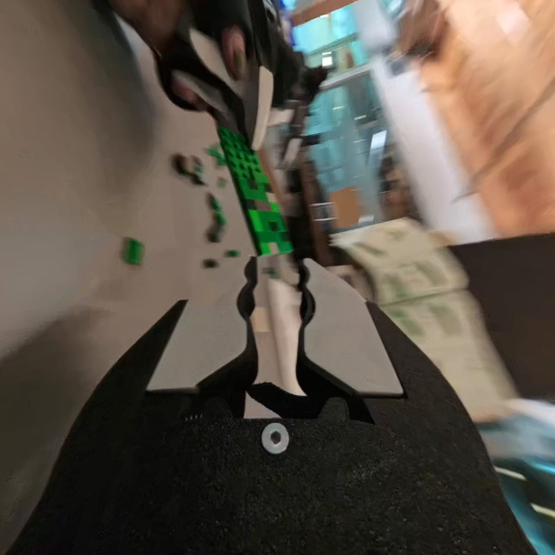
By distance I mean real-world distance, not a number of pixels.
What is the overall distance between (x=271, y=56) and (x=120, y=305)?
20.0 cm

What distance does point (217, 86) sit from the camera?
0.178 metres

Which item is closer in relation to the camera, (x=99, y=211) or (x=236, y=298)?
(x=236, y=298)

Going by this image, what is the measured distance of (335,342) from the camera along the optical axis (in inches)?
3.00

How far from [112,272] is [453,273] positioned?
517 millimetres

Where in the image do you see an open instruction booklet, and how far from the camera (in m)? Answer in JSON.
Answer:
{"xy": [405, 270], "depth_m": 0.401}

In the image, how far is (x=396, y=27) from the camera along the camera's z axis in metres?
4.631

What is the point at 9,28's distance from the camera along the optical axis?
106 mm

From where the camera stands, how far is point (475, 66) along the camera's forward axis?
3437 millimetres

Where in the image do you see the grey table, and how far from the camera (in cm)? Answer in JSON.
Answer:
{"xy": [75, 150], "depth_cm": 12.4}

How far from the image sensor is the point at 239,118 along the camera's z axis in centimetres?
18.4

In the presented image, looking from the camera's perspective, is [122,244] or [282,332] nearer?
[122,244]

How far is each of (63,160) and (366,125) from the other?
5657mm

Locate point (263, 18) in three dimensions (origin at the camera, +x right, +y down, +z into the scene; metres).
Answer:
(-0.010, -0.183, 0.165)

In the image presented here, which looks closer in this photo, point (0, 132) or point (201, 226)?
point (0, 132)

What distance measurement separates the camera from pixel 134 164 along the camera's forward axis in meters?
0.165

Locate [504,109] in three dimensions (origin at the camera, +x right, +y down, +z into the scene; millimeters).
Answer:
(3028, -2239, 3101)

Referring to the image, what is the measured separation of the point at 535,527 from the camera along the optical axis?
3005 mm
